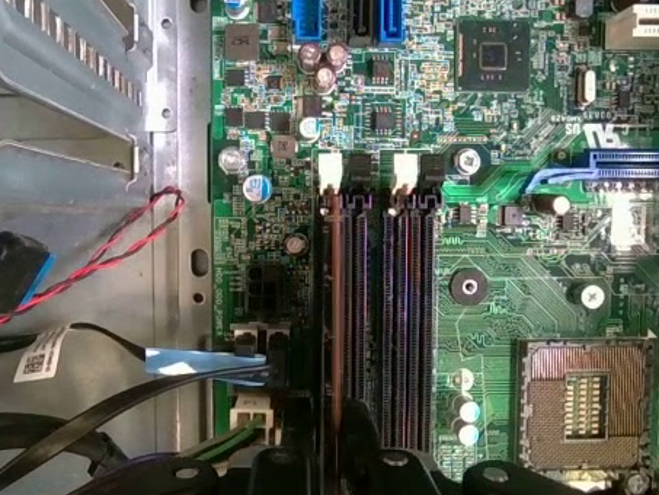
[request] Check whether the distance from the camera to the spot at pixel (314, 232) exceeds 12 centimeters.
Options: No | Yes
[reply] Yes
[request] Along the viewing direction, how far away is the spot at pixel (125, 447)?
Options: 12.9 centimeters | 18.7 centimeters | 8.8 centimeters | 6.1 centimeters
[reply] 18.7 centimeters
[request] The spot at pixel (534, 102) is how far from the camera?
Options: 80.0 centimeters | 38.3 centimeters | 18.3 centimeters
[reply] 18.3 centimeters
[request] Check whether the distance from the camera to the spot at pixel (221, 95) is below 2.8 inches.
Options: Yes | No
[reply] No
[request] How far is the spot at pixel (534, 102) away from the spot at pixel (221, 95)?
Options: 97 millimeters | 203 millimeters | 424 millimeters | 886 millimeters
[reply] 97 millimeters
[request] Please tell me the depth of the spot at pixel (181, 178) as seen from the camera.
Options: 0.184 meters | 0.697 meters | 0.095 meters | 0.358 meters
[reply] 0.184 meters
